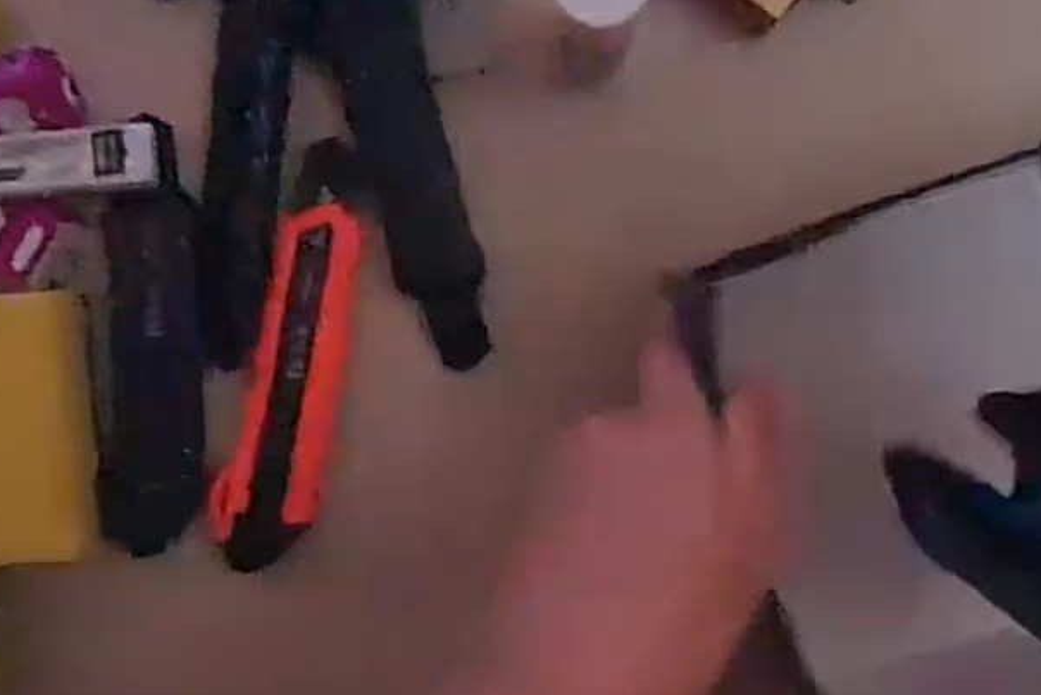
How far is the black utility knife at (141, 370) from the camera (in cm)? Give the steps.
Edge pixels: (143, 193), (153, 557)
Actual size across the line of sight ≈ 13.8 cm
Apparent size = √((153 − 143)² + (557 − 193)²) = 364 px
Focal length ≈ 1070 px
Depth = focal length × actual size / apparent size = 1070 × 13.8 / 364 = 40.6 cm
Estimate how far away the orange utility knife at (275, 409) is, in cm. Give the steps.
Edge pixels: (340, 202), (242, 572)
Actual size across the line of sight ≈ 14.7 cm
Apparent size = √((340 − 242)² + (572 − 202)²) = 383 px
Depth = focal length × actual size / apparent size = 1070 × 14.7 / 383 = 41.1 cm
